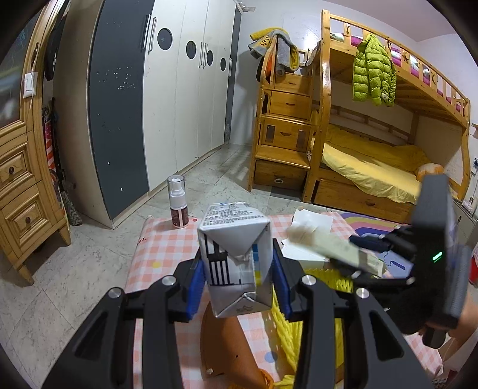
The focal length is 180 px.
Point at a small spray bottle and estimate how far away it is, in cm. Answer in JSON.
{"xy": [177, 202], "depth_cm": 30.9}
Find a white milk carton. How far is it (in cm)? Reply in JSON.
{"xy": [236, 257], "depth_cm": 9.5}
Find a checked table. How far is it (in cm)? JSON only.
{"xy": [161, 248], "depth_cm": 28.2}
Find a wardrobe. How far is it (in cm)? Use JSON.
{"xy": [167, 89], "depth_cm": 101.7}
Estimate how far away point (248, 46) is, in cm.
168.9
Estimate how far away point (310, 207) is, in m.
1.260
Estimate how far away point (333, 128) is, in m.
1.941
